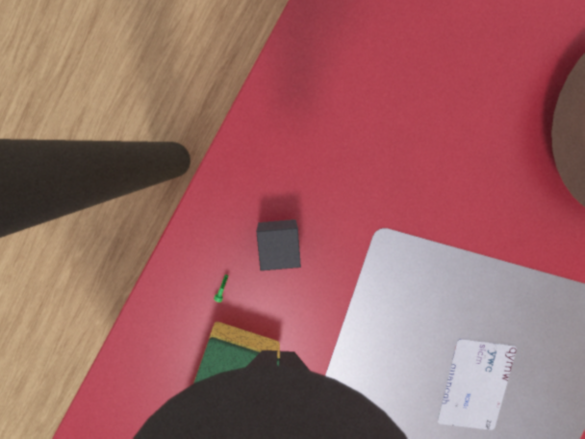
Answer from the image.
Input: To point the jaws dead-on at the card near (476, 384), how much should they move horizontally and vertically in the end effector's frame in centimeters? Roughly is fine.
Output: right: 18 centimetres / down: 9 centimetres
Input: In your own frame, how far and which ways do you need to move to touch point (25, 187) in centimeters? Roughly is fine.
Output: left: 22 centimetres / up: 9 centimetres / forward: 14 centimetres
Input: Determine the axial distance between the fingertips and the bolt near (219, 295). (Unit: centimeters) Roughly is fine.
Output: approximately 15 centimetres
